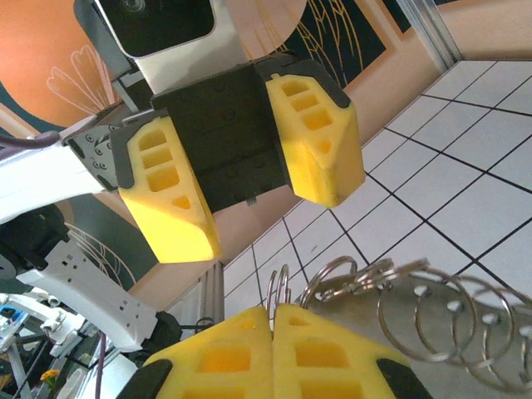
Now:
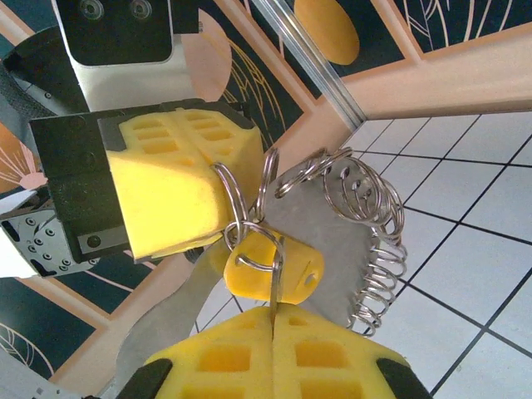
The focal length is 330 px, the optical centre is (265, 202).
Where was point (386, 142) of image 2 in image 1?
[481, 91]
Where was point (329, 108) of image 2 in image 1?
[417, 44]
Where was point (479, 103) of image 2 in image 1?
out of view
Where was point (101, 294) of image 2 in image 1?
hidden
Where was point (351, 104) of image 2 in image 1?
[445, 39]
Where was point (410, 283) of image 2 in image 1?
[477, 261]
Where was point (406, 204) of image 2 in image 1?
[490, 170]
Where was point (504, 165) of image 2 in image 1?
out of view
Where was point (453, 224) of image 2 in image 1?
out of view
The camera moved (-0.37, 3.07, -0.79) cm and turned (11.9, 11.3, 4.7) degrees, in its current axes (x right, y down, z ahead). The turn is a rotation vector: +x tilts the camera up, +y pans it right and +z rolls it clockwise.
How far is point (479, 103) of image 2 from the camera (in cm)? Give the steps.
In image 1: out of view, so can't triangulate
Depth ~ 53.7 cm
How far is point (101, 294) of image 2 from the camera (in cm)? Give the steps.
In image 1: hidden, so can't triangulate
Depth ~ 73.0 cm
